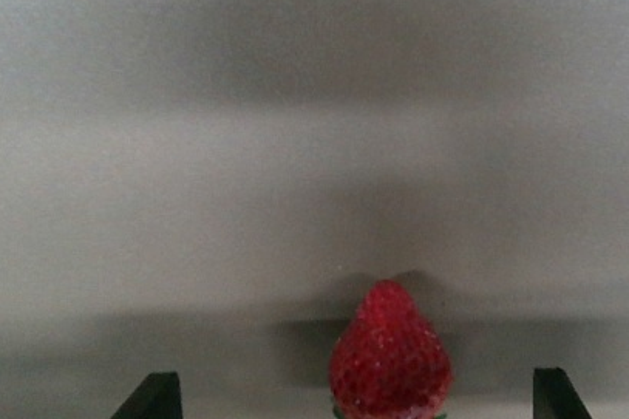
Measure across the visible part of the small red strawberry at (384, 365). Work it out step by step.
Actual size: about 2.9 cm
Edges: (332, 392), (438, 339)
Size in pixels = sqrt((438 - 332)^2 + (392 - 339)^2) = 119 px
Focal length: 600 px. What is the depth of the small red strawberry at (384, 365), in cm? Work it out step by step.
Depth = focal length * actual size / size in pixels = 600 * 2.9 / 119 = 14.6 cm
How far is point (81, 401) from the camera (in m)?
0.174
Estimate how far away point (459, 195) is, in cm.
14.8
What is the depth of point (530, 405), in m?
0.167
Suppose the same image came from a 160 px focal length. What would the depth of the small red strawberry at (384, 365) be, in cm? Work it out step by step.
Depth = focal length * actual size / size in pixels = 160 * 2.9 / 119 = 3.9 cm
